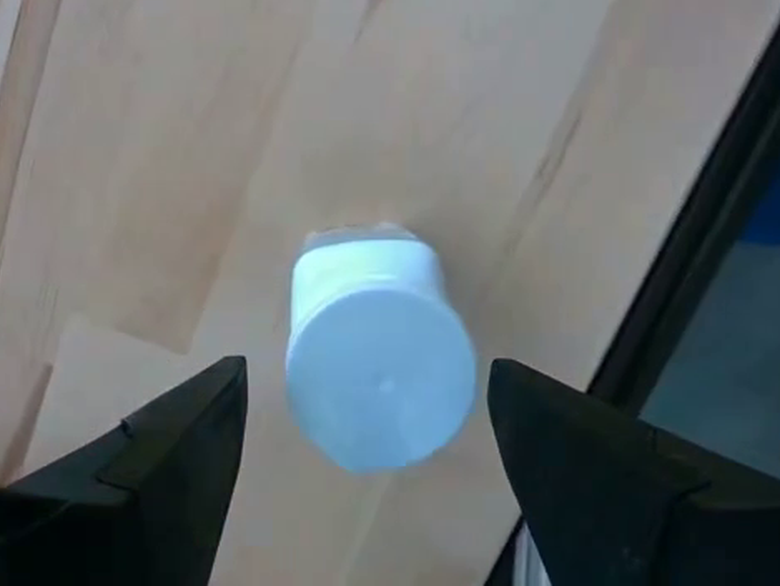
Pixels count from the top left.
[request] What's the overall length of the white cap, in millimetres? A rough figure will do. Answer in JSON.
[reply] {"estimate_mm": 55}
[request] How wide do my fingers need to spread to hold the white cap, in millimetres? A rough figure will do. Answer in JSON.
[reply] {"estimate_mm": 37}
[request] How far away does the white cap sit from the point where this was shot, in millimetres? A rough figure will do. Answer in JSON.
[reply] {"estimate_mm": 108}
